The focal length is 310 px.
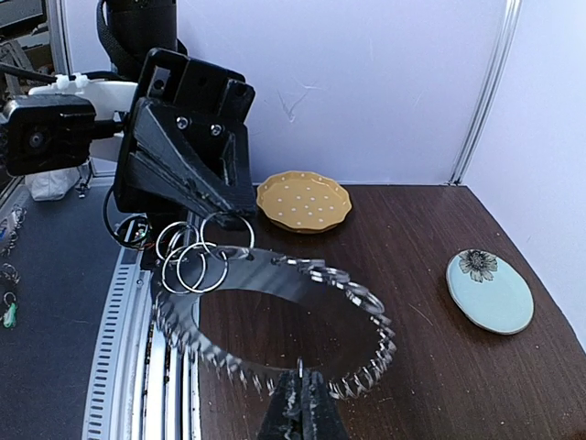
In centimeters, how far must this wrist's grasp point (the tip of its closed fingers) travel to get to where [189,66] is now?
16.4

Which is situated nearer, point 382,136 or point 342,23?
point 342,23

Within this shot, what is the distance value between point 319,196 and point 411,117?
1.059 feet

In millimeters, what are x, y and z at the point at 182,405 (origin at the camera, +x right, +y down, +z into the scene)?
(-144, 237, 325)

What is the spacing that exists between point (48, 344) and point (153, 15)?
462mm

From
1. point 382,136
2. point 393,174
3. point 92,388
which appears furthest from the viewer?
point 393,174

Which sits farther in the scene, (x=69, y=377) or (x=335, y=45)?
(x=335, y=45)

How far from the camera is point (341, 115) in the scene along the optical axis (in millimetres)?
694

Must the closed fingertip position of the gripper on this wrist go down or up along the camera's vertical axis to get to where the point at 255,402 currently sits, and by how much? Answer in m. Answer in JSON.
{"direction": "down", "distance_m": 0.178}

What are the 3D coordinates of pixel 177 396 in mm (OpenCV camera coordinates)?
(-153, 228, 332)

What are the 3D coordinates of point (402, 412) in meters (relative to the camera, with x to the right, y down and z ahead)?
(0.139, 0.258, 0.341)

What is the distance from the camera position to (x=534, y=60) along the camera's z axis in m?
0.518

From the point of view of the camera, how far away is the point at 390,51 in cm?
60.2

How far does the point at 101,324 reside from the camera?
1.261 feet

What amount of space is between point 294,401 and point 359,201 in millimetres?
632

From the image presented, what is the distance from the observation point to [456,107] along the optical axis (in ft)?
2.346

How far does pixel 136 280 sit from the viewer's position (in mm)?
454

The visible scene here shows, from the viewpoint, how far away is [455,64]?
634 mm

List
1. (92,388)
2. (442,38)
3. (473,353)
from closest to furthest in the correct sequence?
(92,388), (473,353), (442,38)

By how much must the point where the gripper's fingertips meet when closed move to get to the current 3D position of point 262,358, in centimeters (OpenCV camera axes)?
(-4.9, 13.7, 30.0)

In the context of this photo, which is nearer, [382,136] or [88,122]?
[88,122]

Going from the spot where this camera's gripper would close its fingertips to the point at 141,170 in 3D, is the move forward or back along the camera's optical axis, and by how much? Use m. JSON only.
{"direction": "forward", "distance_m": 0.055}

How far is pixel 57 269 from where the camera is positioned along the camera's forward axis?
0.442 meters

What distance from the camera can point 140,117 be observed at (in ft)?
0.460

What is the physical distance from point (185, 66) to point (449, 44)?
0.695 m

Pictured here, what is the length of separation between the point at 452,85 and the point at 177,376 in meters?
0.837

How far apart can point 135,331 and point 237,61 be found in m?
0.530
